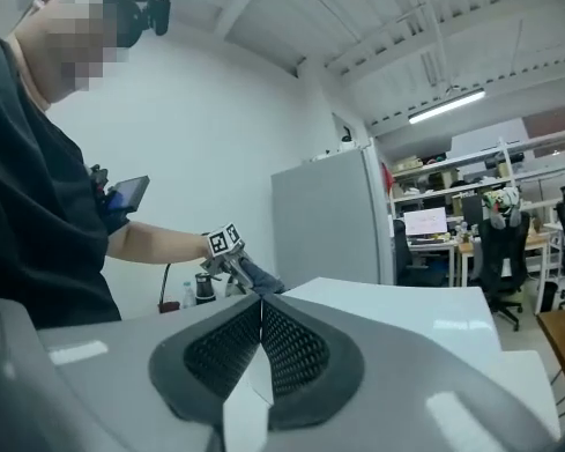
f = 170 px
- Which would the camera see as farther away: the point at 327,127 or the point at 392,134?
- the point at 392,134
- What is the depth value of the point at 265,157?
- 1.11 metres
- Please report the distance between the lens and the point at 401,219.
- 2.43 metres
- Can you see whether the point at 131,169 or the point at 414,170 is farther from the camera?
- the point at 414,170
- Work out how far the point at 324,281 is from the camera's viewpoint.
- 0.54 metres
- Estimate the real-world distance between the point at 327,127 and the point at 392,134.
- 2.42 metres
